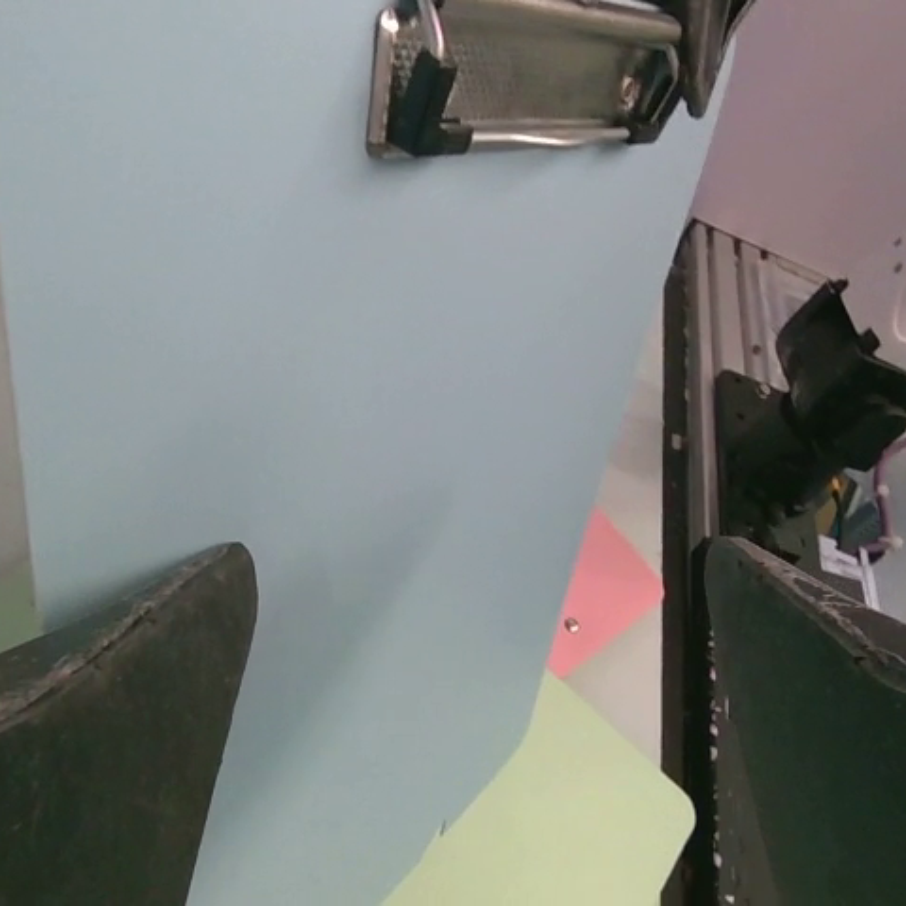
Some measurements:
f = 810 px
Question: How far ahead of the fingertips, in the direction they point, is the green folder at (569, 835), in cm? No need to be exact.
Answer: 2 cm

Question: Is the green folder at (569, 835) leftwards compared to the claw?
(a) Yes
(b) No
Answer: b

